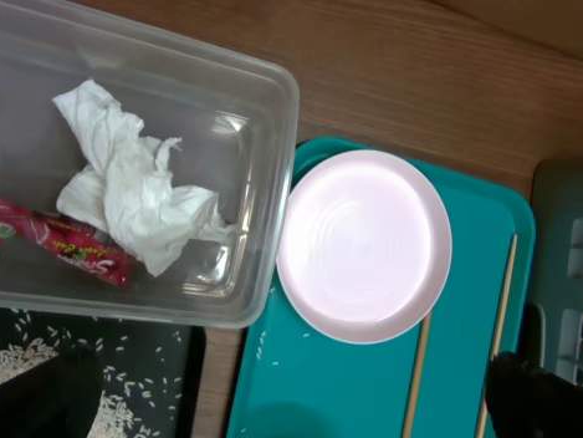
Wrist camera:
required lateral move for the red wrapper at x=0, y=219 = Left.
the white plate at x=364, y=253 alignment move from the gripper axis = Right 0.068 metres, down 0.132 metres.
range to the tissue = 0.300 metres.
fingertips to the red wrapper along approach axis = 0.200 metres.
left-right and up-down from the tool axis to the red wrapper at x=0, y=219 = Left 0.223 metres, down 0.056 metres.
